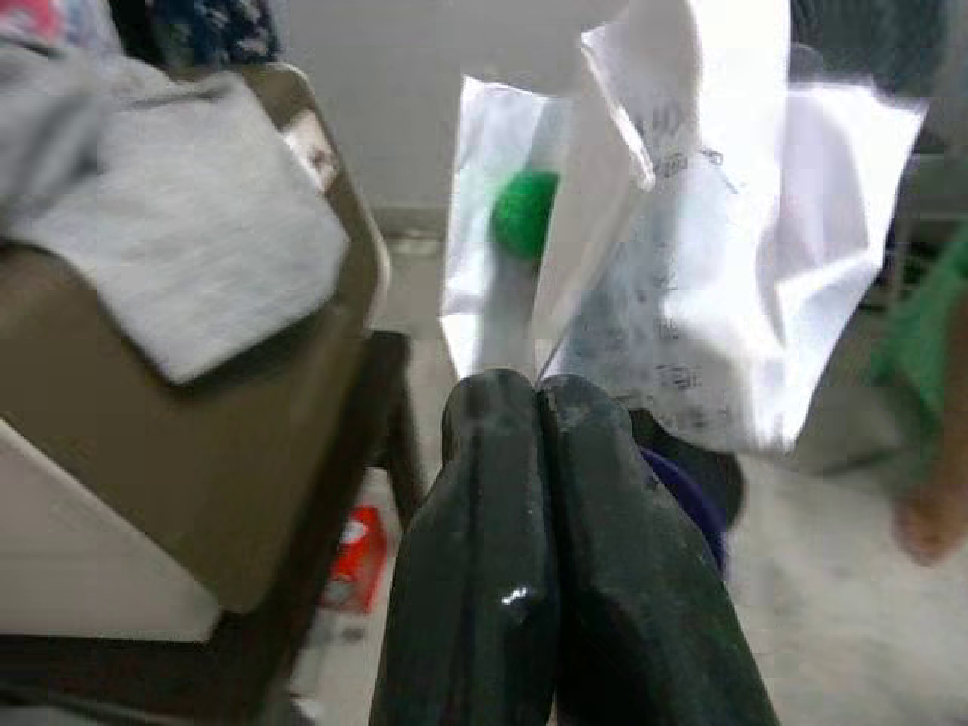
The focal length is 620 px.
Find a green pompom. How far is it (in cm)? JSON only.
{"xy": [522, 210], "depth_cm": 13.4}
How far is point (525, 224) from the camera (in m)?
0.134
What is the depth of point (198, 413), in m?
0.302
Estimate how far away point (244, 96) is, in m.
0.379
